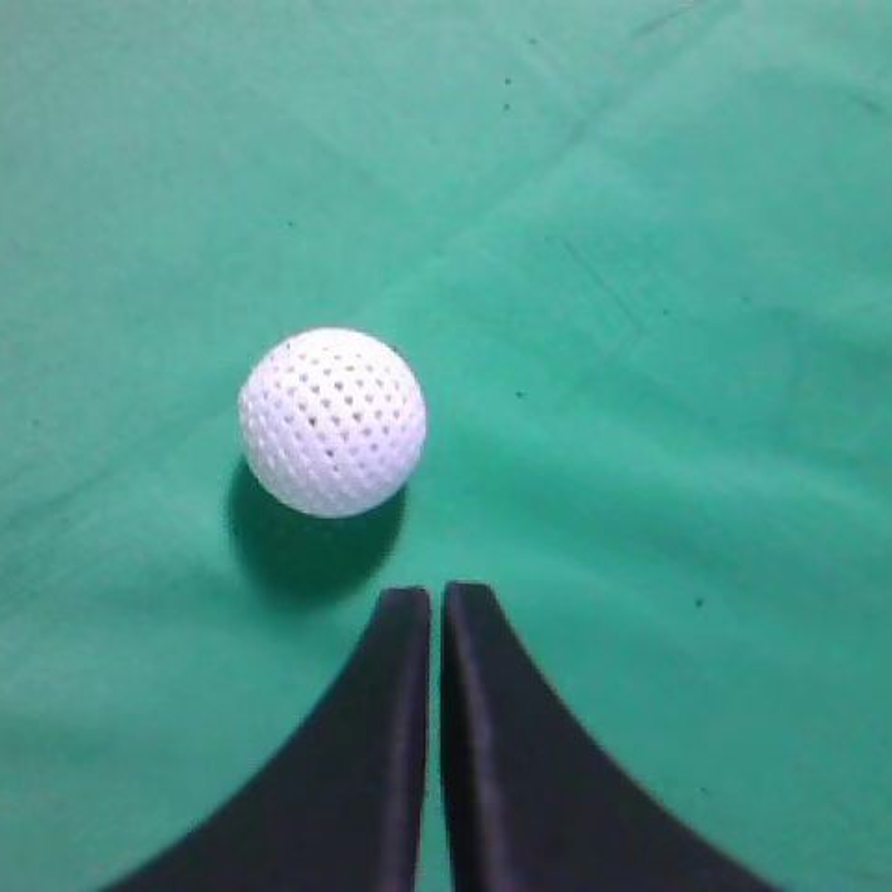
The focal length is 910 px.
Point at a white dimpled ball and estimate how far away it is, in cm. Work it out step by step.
Location: (333, 407)
Edge pixels: (318, 328), (350, 515)
Span in pixels = √((350 - 318)² + (515 - 328)²) = 190 px
Real span ≈ 3.8 cm
Depth = focal length · real span / span in pixels = 910 · 3.8 / 190 = 18.2 cm
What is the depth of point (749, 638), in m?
0.212
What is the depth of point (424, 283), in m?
0.219
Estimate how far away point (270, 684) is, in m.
0.208
